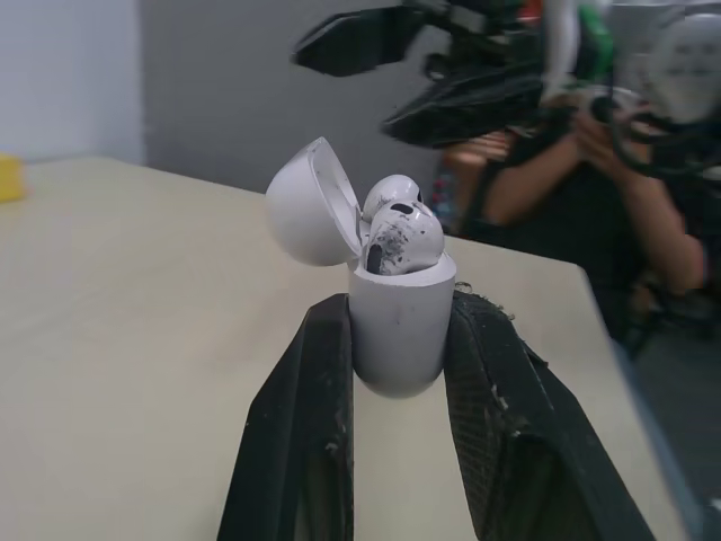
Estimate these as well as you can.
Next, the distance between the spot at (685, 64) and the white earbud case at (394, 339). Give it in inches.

10.2

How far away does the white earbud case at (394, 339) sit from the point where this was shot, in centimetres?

7.8

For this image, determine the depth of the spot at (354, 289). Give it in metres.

0.080

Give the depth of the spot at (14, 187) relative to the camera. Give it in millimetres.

476

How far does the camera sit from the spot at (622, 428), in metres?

0.280

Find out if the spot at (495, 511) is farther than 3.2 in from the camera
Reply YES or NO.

NO

